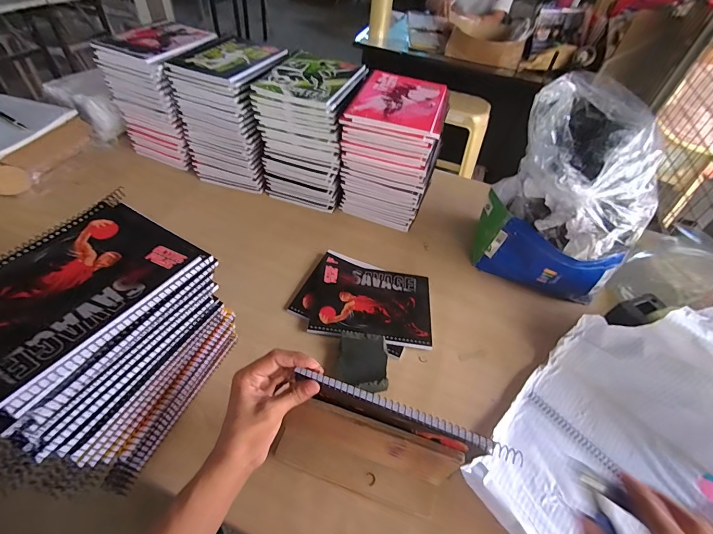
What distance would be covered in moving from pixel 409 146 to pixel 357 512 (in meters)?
0.541

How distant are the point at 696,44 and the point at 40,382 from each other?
7.101 ft

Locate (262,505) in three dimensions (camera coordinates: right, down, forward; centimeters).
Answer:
(-10.9, 27.6, 40.0)

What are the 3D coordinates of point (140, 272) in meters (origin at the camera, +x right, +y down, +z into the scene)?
(-0.211, 0.006, 0.336)

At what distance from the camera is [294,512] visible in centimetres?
39.9

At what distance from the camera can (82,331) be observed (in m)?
0.281

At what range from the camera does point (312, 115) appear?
2.038 ft

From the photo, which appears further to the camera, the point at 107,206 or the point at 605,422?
the point at 605,422

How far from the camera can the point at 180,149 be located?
79.7cm

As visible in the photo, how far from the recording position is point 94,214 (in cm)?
38.0

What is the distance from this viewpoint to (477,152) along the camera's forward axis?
2.070 m

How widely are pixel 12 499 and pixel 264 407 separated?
1561 millimetres

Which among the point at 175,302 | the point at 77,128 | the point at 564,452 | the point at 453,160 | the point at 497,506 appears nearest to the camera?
the point at 175,302

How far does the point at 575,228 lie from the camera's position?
526 millimetres

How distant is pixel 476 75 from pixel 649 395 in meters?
2.099

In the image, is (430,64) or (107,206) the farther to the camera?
(430,64)

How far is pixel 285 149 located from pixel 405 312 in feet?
1.320

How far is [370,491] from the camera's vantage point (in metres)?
0.408

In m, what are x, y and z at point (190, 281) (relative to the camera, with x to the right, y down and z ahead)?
(-0.171, 0.015, 0.355)

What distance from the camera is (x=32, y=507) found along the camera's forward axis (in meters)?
1.191

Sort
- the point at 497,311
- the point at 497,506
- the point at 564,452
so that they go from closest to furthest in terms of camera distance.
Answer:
the point at 497,506
the point at 564,452
the point at 497,311

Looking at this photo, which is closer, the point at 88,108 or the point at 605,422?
the point at 605,422

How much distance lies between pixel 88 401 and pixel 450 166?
7.003 feet
